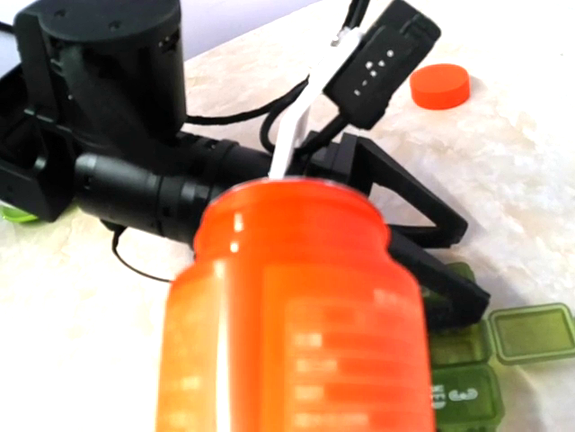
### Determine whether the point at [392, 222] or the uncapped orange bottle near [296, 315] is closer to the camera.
uncapped orange bottle near [296, 315]

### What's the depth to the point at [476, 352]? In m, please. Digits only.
0.197

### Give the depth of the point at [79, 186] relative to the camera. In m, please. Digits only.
0.220

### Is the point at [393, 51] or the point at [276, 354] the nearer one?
point at [276, 354]

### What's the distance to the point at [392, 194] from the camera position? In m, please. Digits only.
0.314

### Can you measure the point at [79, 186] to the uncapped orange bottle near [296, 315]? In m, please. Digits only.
0.186

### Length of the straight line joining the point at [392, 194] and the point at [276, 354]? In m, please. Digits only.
0.262

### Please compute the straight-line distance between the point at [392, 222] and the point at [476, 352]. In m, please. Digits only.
0.116

